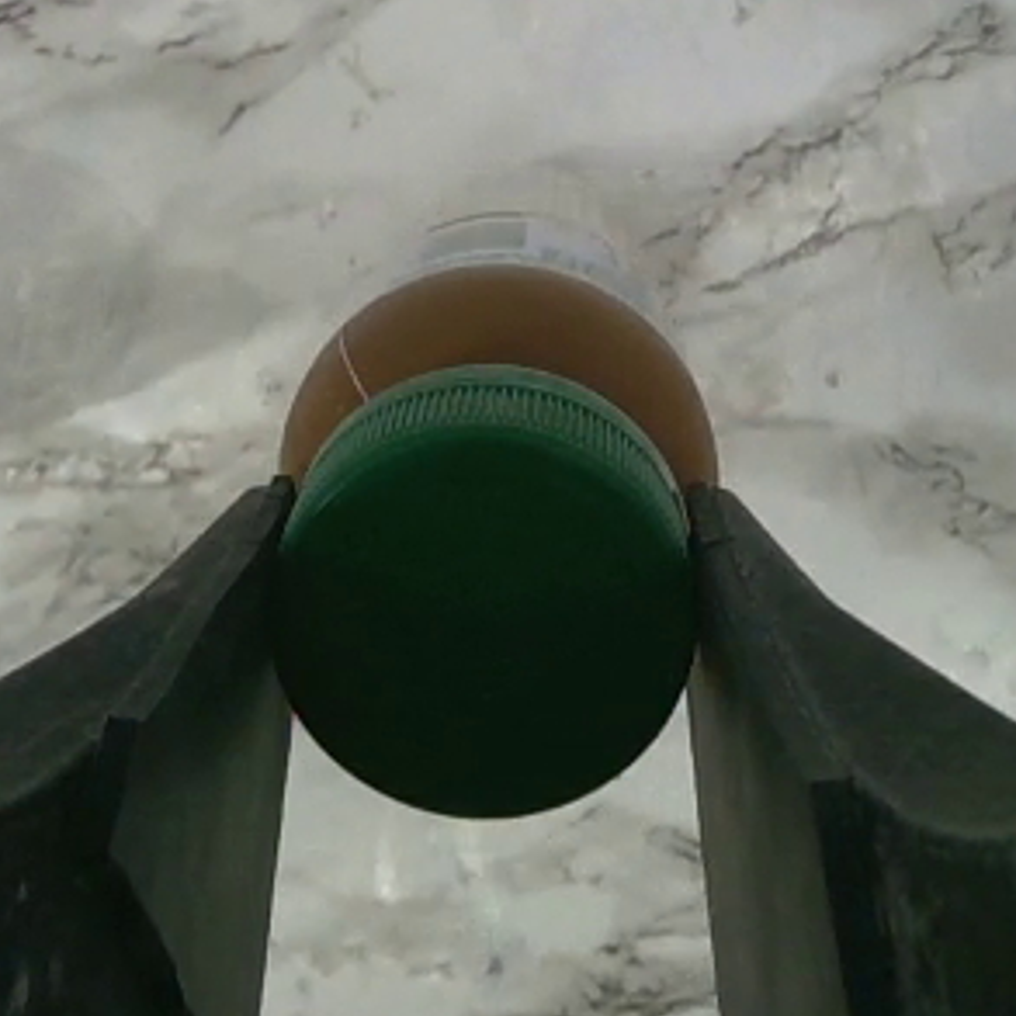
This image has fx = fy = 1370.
the green cap width (real):
0.039 m.
the green cap observed depth:
0.128 m.
